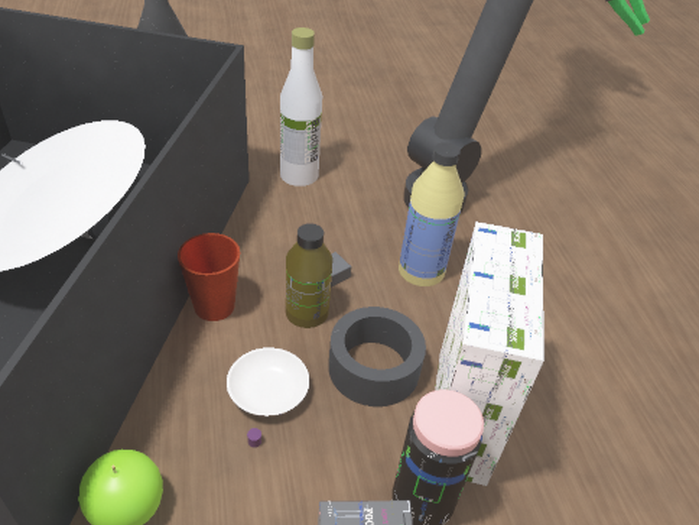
**Question:** Point (457, 149) is how far from the camera? Tell me briefly.
**Answer:** The camera is 762mm from point (457, 149).

**Question:** depth of point (275, 479)
Tell me briefly.
**Answer:** Maybe 656mm.

**Question:** Looking at this photo, what's the depth of point (227, 220)? Tell me briefly.
**Answer:** 932mm from the camera.

